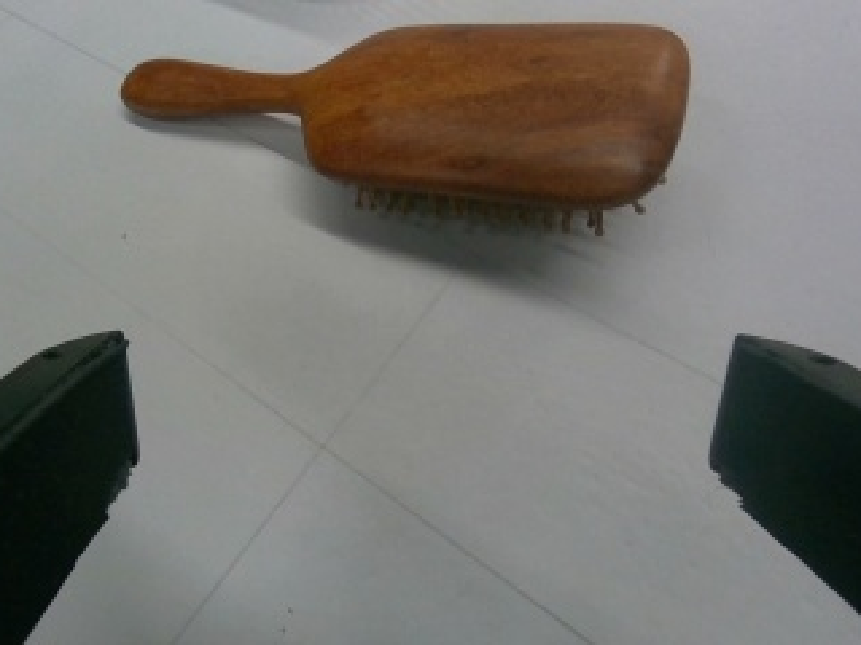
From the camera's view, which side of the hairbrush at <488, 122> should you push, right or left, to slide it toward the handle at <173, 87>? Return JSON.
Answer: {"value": "right"}
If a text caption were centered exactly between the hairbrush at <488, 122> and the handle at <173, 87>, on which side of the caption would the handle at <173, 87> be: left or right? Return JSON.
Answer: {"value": "left"}
